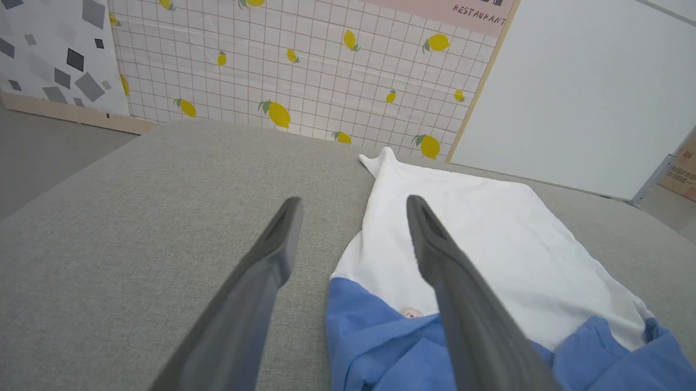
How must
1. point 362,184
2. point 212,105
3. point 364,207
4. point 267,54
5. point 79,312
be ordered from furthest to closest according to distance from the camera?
point 212,105
point 267,54
point 362,184
point 364,207
point 79,312

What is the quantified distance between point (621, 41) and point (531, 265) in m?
1.238

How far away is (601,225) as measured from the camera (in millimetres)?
440

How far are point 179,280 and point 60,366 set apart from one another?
3.44 inches

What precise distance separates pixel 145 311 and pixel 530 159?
1475mm

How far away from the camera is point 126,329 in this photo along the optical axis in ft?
0.613

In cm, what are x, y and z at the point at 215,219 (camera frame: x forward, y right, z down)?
(28.5, -14.2, 3.6)

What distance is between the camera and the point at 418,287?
0.843ft

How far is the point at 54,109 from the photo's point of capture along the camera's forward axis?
3.331ft

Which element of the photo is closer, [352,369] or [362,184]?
[352,369]

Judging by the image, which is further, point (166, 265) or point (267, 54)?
point (267, 54)

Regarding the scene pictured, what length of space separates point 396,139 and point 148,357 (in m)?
0.970

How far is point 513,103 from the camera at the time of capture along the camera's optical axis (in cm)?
110.0

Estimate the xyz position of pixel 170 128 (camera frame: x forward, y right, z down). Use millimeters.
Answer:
(459, -308, -101)

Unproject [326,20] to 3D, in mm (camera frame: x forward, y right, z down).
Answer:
(829, -65, -520)

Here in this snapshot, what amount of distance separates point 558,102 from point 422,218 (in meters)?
1.368

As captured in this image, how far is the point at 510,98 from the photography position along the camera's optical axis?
1.090 metres

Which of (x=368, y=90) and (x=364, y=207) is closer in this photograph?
(x=364, y=207)

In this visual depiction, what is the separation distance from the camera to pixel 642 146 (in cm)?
119.7

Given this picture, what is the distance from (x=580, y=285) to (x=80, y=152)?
139.7cm

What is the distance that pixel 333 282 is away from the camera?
233 millimetres

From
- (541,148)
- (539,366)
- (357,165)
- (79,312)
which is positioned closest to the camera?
(539,366)

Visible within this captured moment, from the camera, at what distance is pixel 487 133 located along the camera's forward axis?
117.7cm
